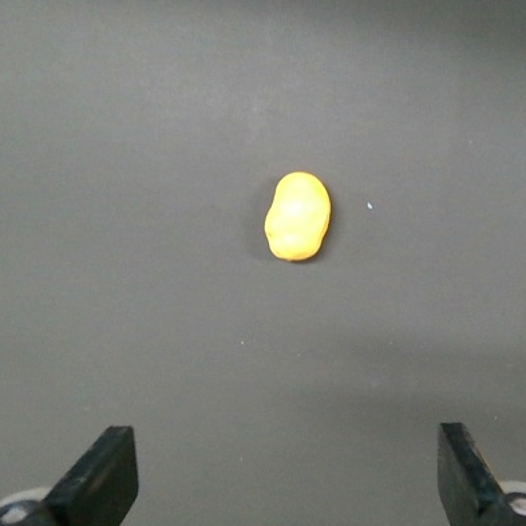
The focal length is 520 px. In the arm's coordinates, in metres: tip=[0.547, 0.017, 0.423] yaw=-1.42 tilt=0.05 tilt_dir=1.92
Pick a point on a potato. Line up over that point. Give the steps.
Potato: at (297, 217)
Where the gripper would land: (331, 280)
Gap right in the picture ≈ -0.031 m
Gap up in the picture ≈ 0.073 m
Picture right, in the arm's axes = (cos(yaw), sin(yaw)) = (cos(-1.42), sin(-1.42)) = (0.150, -0.989)
Picture up, in the arm's axes = (-sin(yaw), cos(yaw)) = (0.989, 0.150)
Move = gap right × picture right + gap up × picture up = -0.031 × (0.150, -0.989) + 0.073 × (0.989, 0.150) = (0.068, 0.042) m
New position = tip + move = (0.547, 0.017) + (0.068, 0.042) = (0.615, 0.059) m
Length of the move = √(0.068² + 0.042²) = 0.080 m
Lined up to begin with (within 0.02 m)? 0.080 ≥ 0.02, so no
